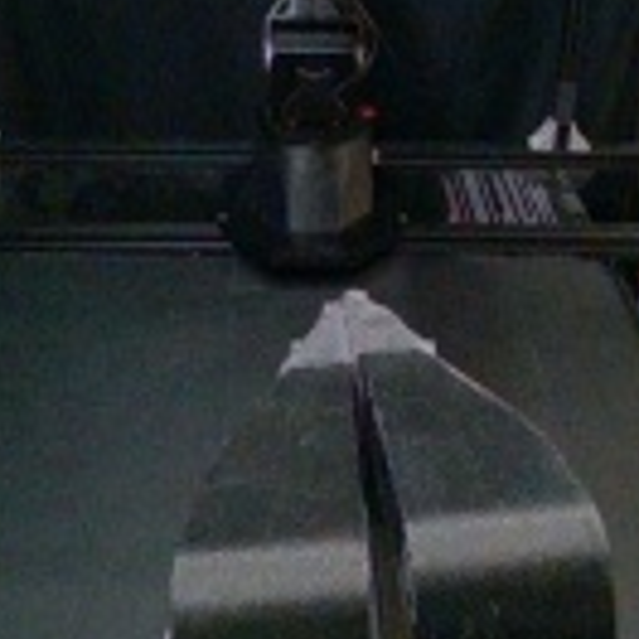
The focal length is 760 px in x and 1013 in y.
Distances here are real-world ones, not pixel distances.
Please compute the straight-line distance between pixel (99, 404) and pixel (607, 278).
About 50.0cm apart.
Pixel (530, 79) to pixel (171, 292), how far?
Roughly 54.1cm in a straight line.
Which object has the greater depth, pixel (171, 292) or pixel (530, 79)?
Farther: pixel (530, 79)
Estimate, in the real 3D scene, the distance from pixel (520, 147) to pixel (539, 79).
About 8.1cm, straight-line.
